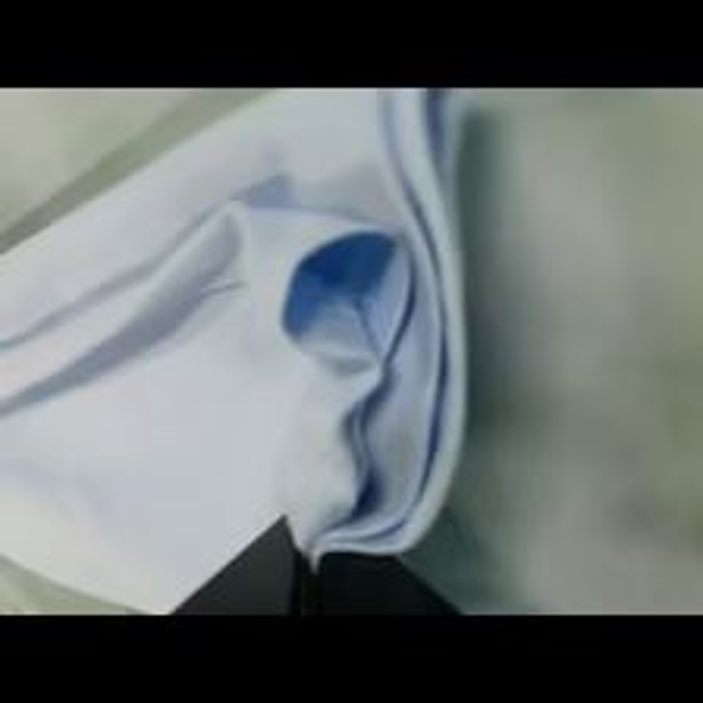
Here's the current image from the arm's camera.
1. Tell me how far into the scene point (117, 127) sits, measured from the camera.
20.2 centimeters
2. Where along the depth axis is point (101, 161), counting from the camera?
21.4 centimeters
3. Please tell me the depth of point (575, 199) as seen from the camera.
12.7 centimeters
4. How far off is point (638, 309) from whoever took this picture?
12.8 centimeters
5. Would you say point (585, 284) is behind point (550, 437), depth-wise, from the camera's view?
nope
6. Depth of point (475, 149) from the viewer?
13.6 centimeters
7. Tell me how far it is between point (117, 127) and point (101, 161).
1.5 centimeters
